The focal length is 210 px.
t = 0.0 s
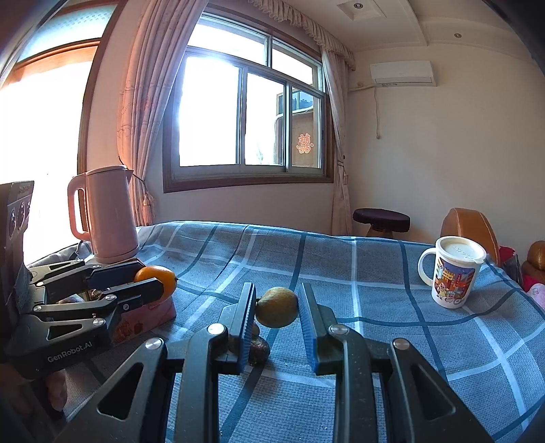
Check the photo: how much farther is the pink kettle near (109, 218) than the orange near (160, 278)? 23.0 cm
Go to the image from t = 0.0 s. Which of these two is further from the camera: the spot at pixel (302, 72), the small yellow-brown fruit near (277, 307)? the spot at pixel (302, 72)
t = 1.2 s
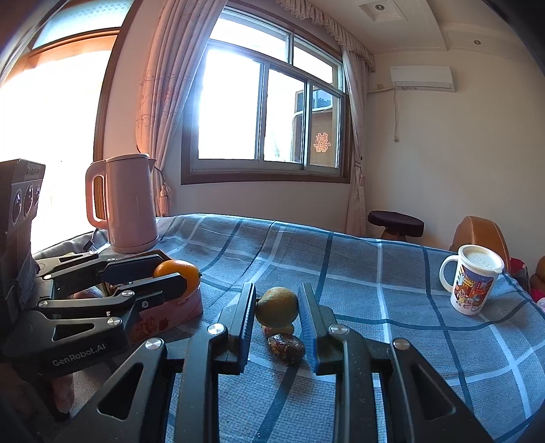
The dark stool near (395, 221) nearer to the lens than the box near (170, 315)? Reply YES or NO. NO
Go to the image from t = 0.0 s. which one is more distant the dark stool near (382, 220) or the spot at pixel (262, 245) the dark stool near (382, 220)
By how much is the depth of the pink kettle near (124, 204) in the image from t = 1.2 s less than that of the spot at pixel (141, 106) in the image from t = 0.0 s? 40.6 cm
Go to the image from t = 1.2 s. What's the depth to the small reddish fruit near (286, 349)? 18.0 cm
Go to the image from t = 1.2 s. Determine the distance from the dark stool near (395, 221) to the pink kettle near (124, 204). 197.5 cm
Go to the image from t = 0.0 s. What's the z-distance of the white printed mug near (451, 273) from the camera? 22.6 cm
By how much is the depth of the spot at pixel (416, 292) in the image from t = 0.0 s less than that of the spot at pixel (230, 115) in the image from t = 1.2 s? 100.3 cm
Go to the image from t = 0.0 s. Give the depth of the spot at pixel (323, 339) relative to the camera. 7.5 cm
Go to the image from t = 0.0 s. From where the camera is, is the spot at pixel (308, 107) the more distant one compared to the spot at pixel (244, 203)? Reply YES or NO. YES
